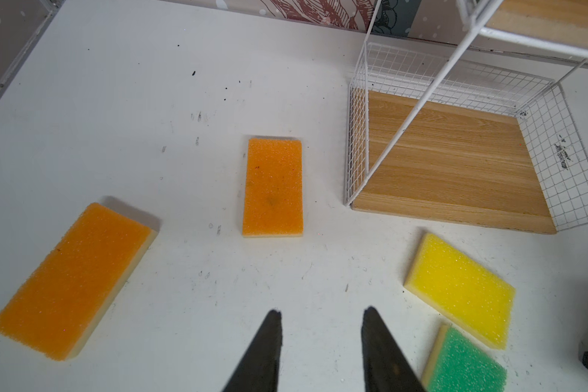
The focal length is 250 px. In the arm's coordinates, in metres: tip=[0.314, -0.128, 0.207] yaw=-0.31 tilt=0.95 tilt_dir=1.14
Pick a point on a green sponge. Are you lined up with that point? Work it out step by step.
Green sponge: at (464, 379)
Going straight down, the gripper lands at: (287, 317)
Offset right in the picture ≈ 0.176 m
Offset up in the picture ≈ -0.053 m
Picture right, in the arm's axes = (cos(yaw), sin(yaw)) = (cos(-0.31), sin(-0.31)) = (0.952, -0.305)
Picture up, in the arm's axes = (-sin(yaw), cos(yaw)) = (0.305, 0.952)
Move = offset right * picture right + offset up * picture up = 0.176 * (0.952, -0.305) + (-0.053) * (0.305, 0.952) = (0.151, -0.104) m
Goal = tip + move = (0.314, -0.128) + (0.151, -0.104) = (0.465, -0.232) m
Length of the move = sqrt(0.151^2 + (-0.104)^2) = 0.183 m
Lined up (within 0.02 m)? 0.183 >= 0.02, so no
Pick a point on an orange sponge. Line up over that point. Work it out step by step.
Orange sponge: at (274, 182)
Going straight down, the gripper lands at: (287, 317)
Offset right in the picture ≈ -0.025 m
Offset up in the picture ≈ 0.135 m
Picture right, in the arm's axes = (cos(yaw), sin(yaw)) = (cos(-0.31), sin(-0.31)) = (0.952, -0.305)
Picture up, in the arm's axes = (-sin(yaw), cos(yaw)) = (0.305, 0.952)
Move = offset right * picture right + offset up * picture up = -0.025 * (0.952, -0.305) + 0.135 * (0.305, 0.952) = (0.017, 0.136) m
Goal = tip + move = (0.314, -0.128) + (0.017, 0.136) = (0.331, 0.008) m
Length of the move = sqrt(0.017^2 + 0.136^2) = 0.137 m
Lined up already (within 0.02 m)? 0.137 >= 0.02, so no
